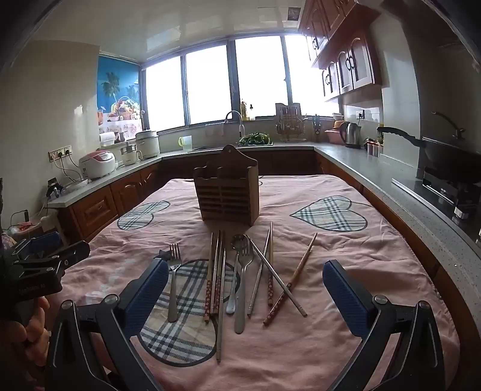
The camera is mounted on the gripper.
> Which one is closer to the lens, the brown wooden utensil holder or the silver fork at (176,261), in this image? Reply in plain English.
The silver fork is in front.
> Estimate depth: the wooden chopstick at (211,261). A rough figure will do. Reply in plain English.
13 inches, roughly.
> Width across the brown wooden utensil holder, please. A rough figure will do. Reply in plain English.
It's about 6 inches across.
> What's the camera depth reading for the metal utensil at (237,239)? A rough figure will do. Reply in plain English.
The metal utensil at (237,239) sits about 14 inches away.
